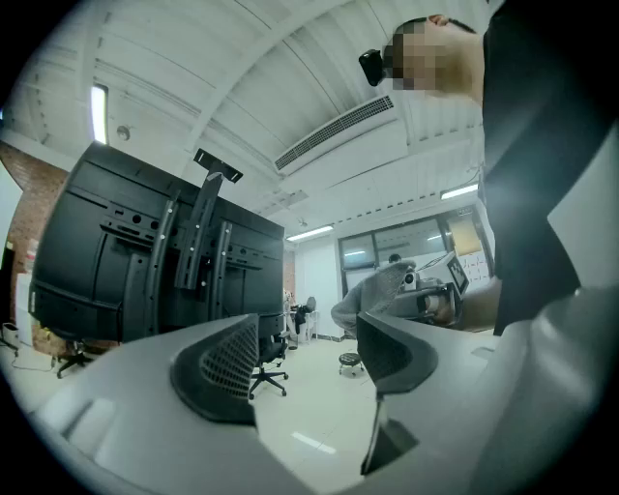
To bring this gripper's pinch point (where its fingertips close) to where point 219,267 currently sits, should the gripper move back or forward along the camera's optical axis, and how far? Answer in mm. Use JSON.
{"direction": "forward", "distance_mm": 375}

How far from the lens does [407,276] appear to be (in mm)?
227

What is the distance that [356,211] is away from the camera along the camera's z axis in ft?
10.780

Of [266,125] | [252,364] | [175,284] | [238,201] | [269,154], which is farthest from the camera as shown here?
[238,201]

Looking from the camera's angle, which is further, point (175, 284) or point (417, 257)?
point (417, 257)

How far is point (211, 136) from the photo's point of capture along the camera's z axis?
132.3 cm

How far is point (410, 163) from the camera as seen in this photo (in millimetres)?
1841

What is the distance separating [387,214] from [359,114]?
8.608 ft

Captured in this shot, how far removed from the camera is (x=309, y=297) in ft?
12.961

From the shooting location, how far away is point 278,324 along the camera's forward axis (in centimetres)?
76.9

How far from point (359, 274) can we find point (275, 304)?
3.202 m

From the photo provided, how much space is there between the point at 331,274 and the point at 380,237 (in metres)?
1.619

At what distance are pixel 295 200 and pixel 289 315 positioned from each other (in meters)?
2.498

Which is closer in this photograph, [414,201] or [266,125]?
[266,125]

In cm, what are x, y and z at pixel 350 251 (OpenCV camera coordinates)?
(114.0, 19.7, 391.5)

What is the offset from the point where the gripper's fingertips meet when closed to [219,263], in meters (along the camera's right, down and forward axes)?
(-0.339, 0.016, 0.379)

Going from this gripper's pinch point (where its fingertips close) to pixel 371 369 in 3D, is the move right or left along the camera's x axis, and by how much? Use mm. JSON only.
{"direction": "right", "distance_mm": 29}

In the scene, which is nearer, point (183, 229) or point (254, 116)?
point (183, 229)

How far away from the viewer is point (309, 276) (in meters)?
4.153

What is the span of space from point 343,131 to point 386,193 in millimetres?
1894

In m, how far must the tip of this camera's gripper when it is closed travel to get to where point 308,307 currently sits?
3.514

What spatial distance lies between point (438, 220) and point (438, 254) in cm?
80.9

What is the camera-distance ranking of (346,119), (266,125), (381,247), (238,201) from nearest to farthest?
1. (346,119)
2. (266,125)
3. (238,201)
4. (381,247)

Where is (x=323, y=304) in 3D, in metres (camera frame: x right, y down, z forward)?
(0.385, 1.571, 3.694)

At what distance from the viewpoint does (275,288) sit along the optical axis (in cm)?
84.4

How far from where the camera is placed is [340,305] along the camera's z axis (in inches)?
6.79

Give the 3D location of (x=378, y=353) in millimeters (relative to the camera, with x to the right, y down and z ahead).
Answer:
(37, 58, 63)
